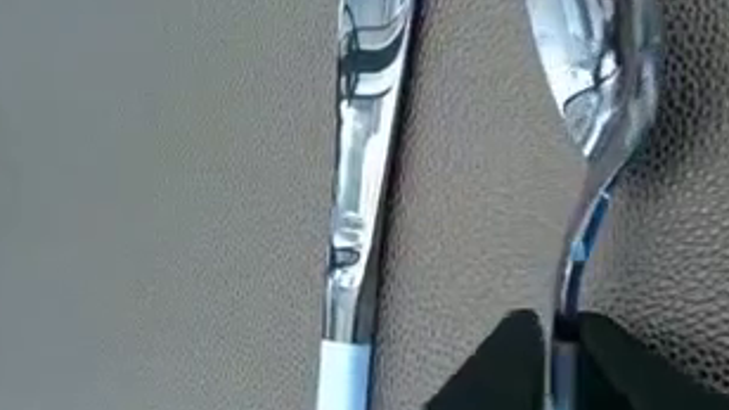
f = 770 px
which nearer the spot at pixel [202, 337] vs the spot at pixel [491, 117]: The spot at pixel [491, 117].
direct distance the spot at pixel [351, 186]–the spot at pixel [422, 231]: 1.7 centimetres.
lens-to-spot at pixel [278, 103] distance: 16.9 centimetres.
sensor-to-spot at pixel [171, 188] distance: 19.9 centimetres.
